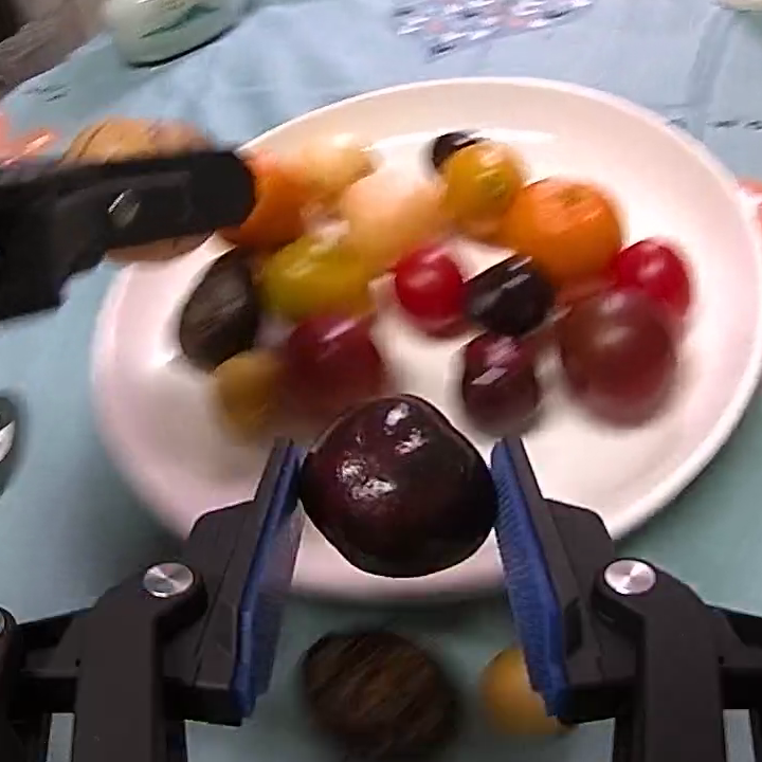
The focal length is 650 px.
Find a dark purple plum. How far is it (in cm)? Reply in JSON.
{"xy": [398, 487], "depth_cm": 10.6}
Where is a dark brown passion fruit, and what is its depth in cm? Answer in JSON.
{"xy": [375, 693], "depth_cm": 14.3}
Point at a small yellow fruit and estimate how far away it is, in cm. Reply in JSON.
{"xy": [509, 690], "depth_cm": 13.9}
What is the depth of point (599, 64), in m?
0.38
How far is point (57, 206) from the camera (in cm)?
8.2
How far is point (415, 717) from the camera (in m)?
0.14
